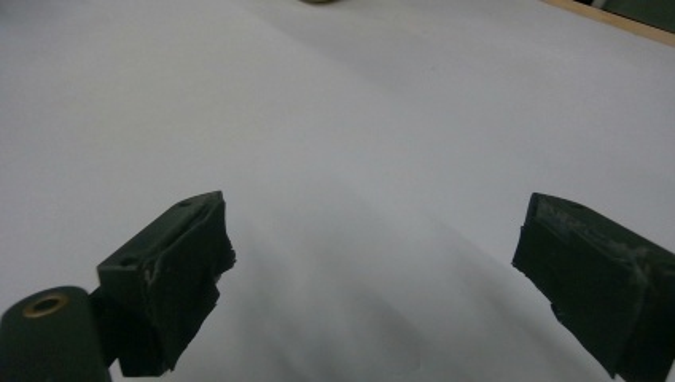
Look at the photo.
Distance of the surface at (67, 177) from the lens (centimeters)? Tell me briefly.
I'd estimate 15.9 cm.
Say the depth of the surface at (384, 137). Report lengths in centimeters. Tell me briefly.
19.1 cm from the camera.
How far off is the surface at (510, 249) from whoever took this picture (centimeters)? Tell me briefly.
Maybe 14.9 cm.
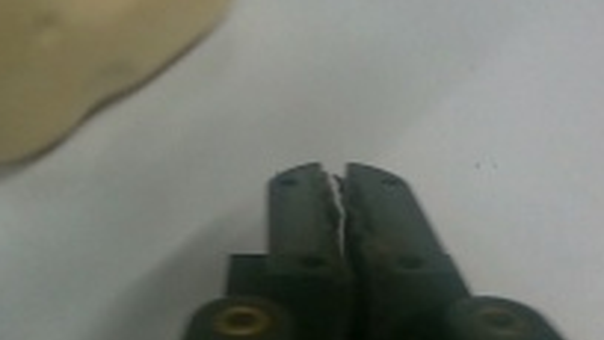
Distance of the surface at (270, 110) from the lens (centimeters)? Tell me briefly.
I'd estimate 14.4 cm.
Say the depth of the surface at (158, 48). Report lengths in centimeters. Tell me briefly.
13.3 cm from the camera.
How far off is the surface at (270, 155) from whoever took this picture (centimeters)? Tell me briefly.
Maybe 13.9 cm.
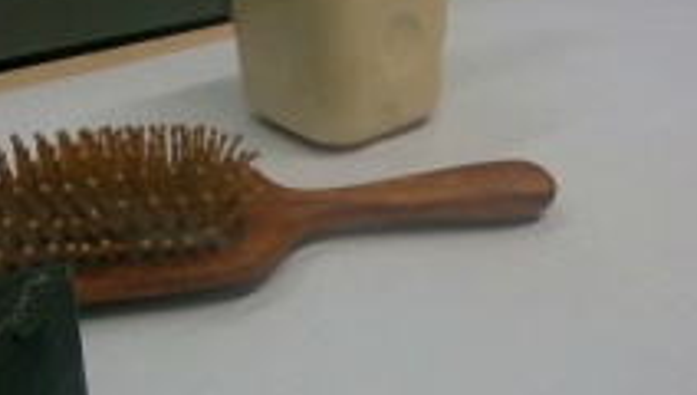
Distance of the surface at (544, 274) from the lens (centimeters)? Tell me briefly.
I'd estimate 25.6 cm.
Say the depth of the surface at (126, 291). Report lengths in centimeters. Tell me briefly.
23.5 cm from the camera.
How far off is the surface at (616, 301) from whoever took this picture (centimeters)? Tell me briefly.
Maybe 24.1 cm.
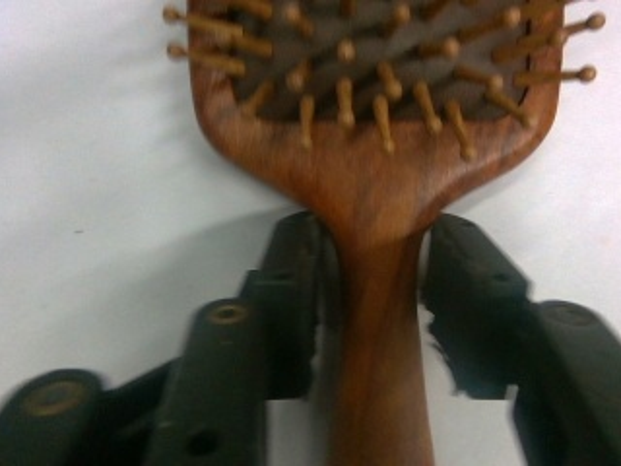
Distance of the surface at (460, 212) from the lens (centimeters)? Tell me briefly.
I'd estimate 10.7 cm.
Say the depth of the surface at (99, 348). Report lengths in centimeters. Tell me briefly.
10.9 cm from the camera.
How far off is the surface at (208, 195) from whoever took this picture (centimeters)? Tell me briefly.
Maybe 10.7 cm.
